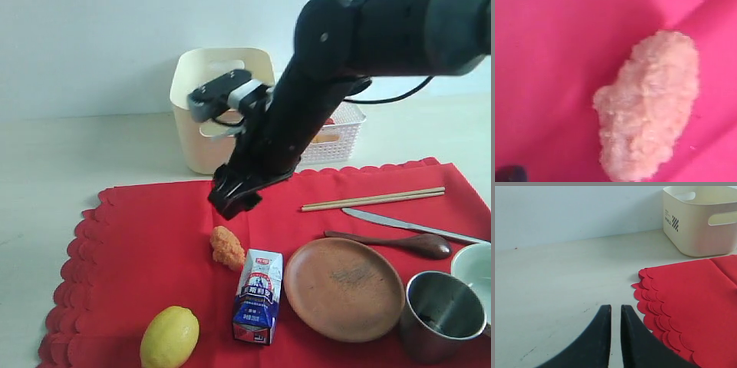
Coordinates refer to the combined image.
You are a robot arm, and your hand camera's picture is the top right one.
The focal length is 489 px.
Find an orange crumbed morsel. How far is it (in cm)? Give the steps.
Location: (648, 107)
Edge pixels: (608, 176), (678, 32)
Apparent size = sqrt((678 - 608)^2 + (176 - 32)^2) = 160 px
True size ≈ 7.2 cm
Depth = focal length * true size / apparent size = 489 * 7.2 / 160 = 22.0 cm
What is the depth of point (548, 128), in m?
0.239
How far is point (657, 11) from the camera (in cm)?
24.1
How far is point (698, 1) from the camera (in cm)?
24.0
